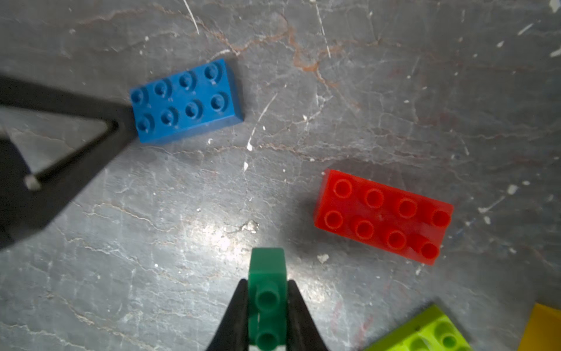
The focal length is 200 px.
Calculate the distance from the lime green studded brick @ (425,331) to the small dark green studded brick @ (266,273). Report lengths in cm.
10.6 centimeters
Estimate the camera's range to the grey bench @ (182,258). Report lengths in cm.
13.8 centimeters
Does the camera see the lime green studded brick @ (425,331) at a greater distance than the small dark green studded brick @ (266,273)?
Yes
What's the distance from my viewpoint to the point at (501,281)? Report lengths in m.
0.111 meters
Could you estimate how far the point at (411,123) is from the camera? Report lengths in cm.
11.3 centimeters
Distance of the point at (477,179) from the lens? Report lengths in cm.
11.0 centimeters
